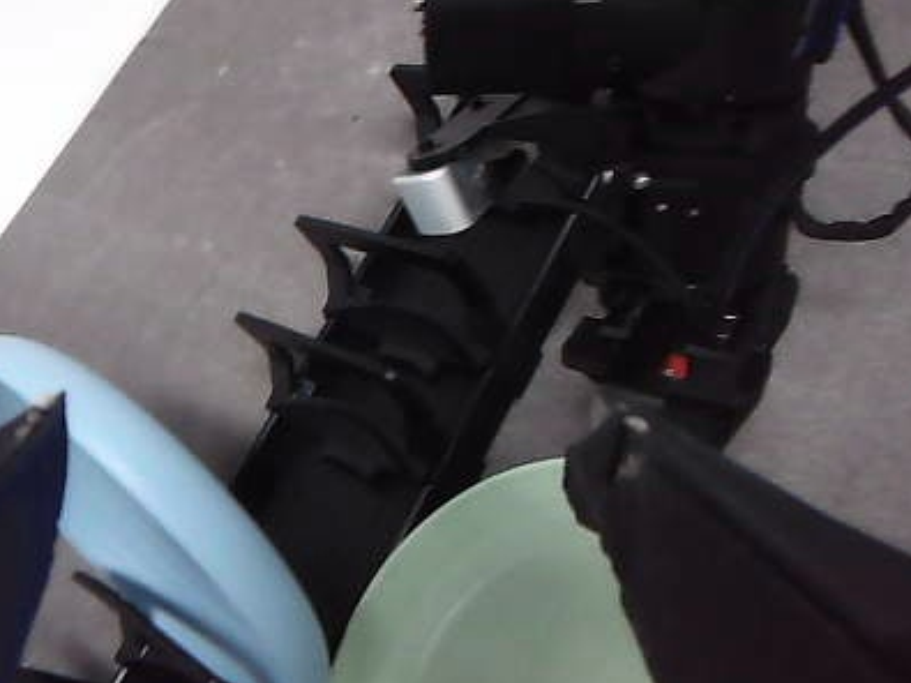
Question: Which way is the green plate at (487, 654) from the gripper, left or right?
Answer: Right

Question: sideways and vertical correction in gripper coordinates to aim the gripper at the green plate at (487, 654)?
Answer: 64 millimetres right, 244 millimetres down

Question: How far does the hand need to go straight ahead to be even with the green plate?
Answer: Roughly 222 millimetres

